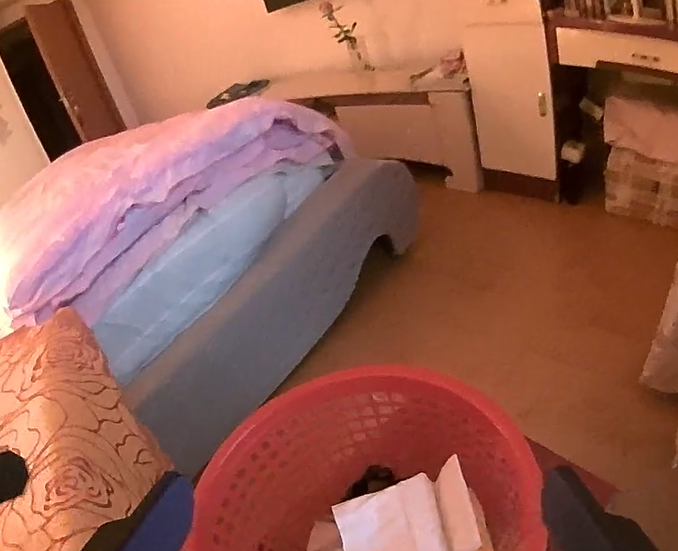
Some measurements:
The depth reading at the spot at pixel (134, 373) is 86.1 cm.
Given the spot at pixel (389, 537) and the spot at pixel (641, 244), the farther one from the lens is the spot at pixel (641, 244).
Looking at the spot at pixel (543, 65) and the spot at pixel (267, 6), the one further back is the spot at pixel (267, 6).
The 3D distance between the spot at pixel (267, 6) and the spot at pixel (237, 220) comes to 171.2 cm.
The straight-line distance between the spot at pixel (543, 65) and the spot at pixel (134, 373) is 132.6 cm.
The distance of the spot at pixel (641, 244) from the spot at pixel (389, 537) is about 124.3 cm.
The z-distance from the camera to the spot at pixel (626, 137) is 112.4 cm.
